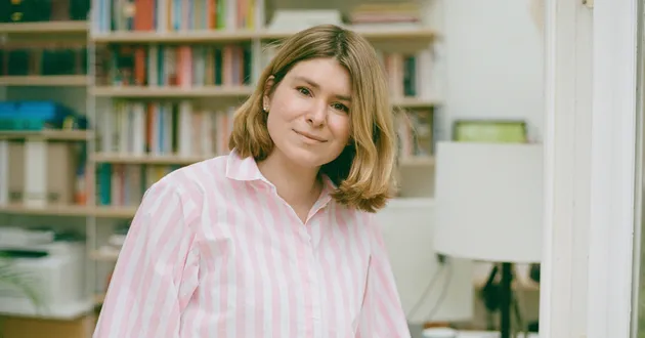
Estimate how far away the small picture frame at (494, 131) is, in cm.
288.9
